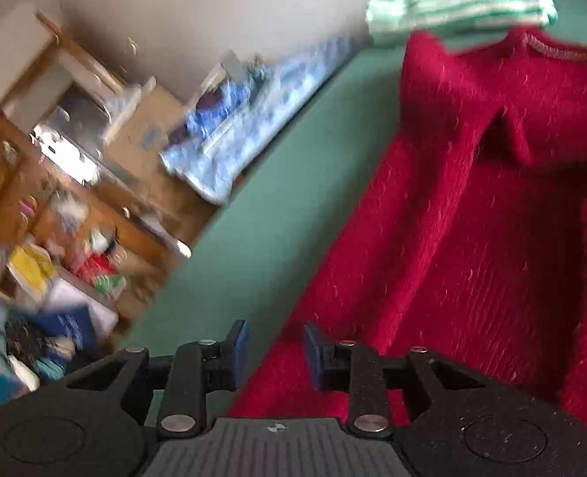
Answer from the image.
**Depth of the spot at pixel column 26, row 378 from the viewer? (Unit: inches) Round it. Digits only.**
41

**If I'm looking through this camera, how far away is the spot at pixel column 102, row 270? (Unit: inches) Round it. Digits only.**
70

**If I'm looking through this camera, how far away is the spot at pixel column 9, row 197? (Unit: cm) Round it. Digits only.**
197

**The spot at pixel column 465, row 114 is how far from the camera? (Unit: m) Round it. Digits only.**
0.17

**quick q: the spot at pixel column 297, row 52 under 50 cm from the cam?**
Nope.

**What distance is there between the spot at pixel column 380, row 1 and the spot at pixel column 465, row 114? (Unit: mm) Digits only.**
289

